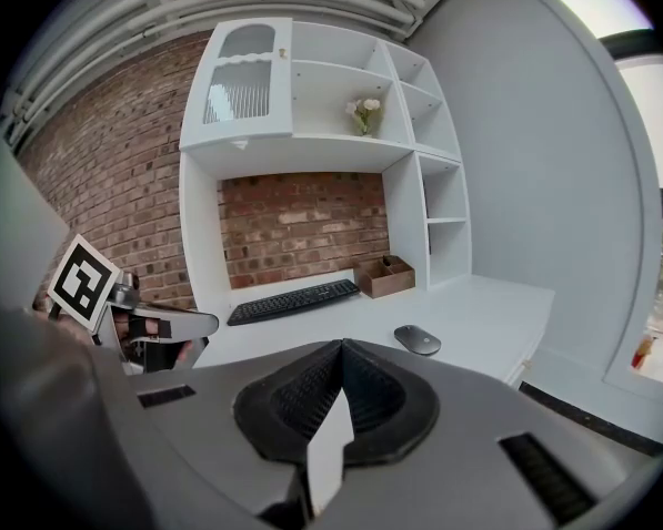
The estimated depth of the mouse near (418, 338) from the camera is 11 in.
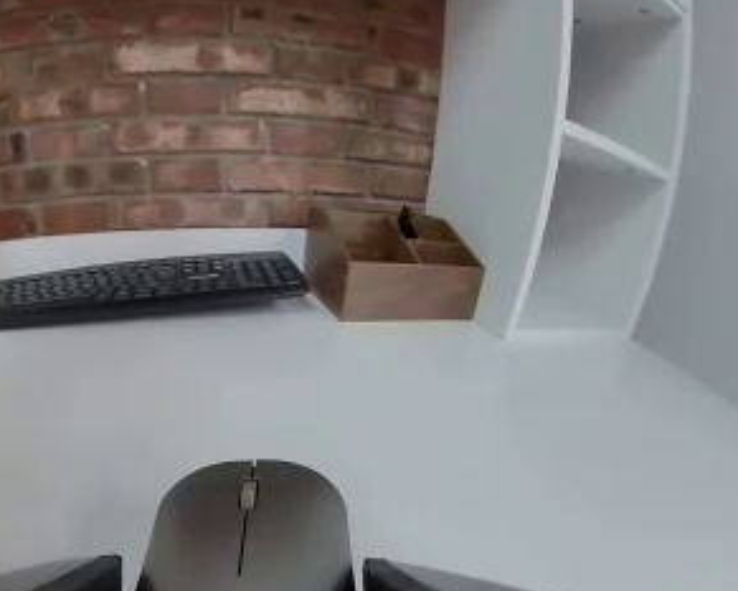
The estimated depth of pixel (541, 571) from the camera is 7 in.
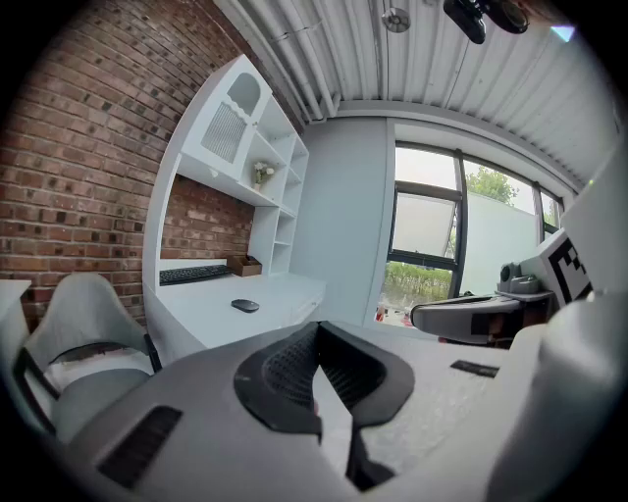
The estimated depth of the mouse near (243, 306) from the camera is 18 in.
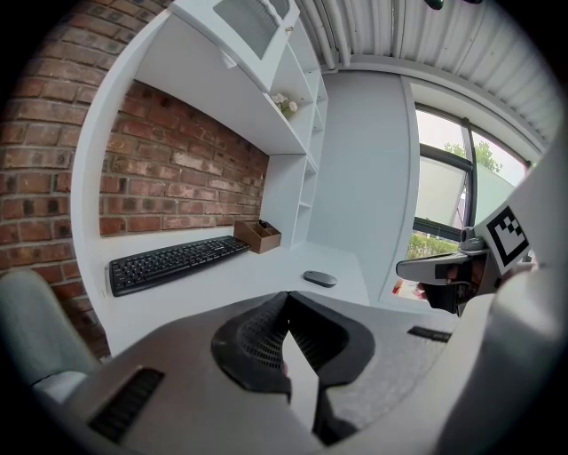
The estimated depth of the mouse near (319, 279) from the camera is 15 in.
